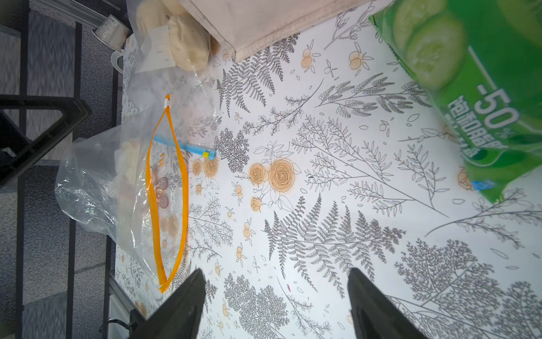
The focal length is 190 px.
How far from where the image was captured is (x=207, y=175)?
13.16 inches

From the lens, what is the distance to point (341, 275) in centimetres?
19.8

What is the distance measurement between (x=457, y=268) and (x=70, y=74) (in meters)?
0.875

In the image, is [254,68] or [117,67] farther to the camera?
[117,67]

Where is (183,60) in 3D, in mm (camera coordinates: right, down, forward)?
(-140, -160, 293)

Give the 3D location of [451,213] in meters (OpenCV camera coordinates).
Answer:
(0.141, 0.032, 0.150)

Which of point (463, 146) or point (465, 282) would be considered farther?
point (465, 282)

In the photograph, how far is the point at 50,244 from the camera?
1.728 feet

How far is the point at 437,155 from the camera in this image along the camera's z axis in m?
0.155

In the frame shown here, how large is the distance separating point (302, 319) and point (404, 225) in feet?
0.507

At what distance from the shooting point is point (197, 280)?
0.085 m

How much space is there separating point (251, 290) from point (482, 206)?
263 mm

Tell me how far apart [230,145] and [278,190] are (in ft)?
0.366

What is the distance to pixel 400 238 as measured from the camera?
16.9cm

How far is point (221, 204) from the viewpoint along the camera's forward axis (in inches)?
12.22

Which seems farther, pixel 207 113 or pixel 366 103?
pixel 207 113

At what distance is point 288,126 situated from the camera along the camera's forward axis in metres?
0.238
